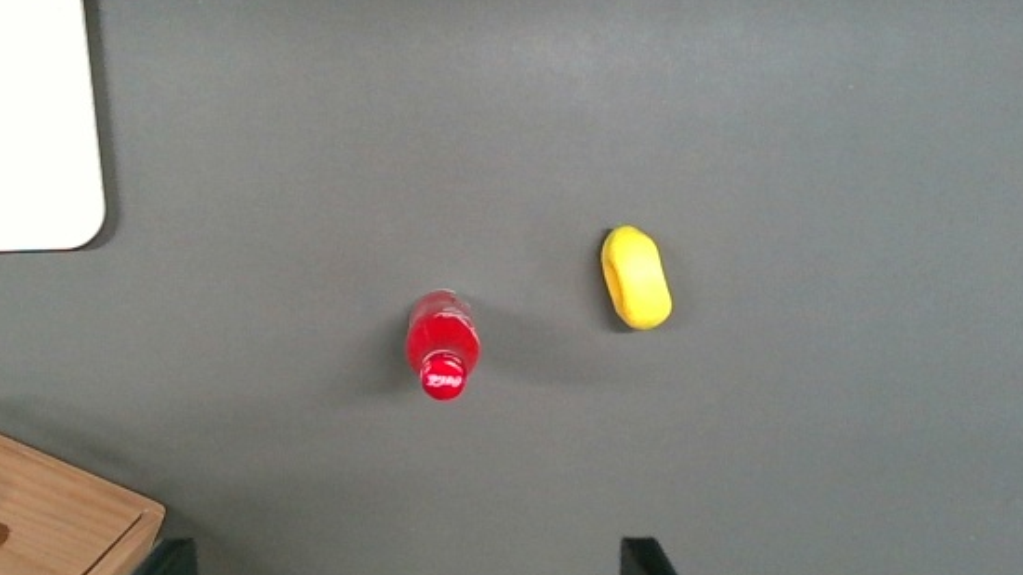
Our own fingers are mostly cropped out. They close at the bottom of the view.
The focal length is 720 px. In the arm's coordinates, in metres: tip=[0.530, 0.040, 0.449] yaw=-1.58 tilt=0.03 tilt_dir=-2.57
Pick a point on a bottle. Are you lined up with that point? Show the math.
Bottle: at (443, 341)
Going straight down, the gripper lands at: (426, 284)
Gap right in the picture ~ 0.013 m
Gap up in the picture ~ -0.024 m
Picture right, in the arm's axes = (cos(yaw), sin(yaw)) = (cos(-1.58), sin(-1.58)) = (-0.009, -1.000)
Picture up, in the arm's axes = (-sin(yaw), cos(yaw)) = (1.000, -0.009)
Move = gap right * picture right + gap up * picture up = 0.013 * (-0.009, -1.000) + (-0.024) * (1.000, -0.009) = (-0.024, -0.013) m
Target = tip + move = (0.530, 0.040) + (-0.024, -0.013) = (0.506, 0.027) m
Distance to move = sqrt((-0.024)**2 + (-0.013)**2) = 0.027 m
Lined up (within 0.02 m)? 0.027 >= 0.02, so no
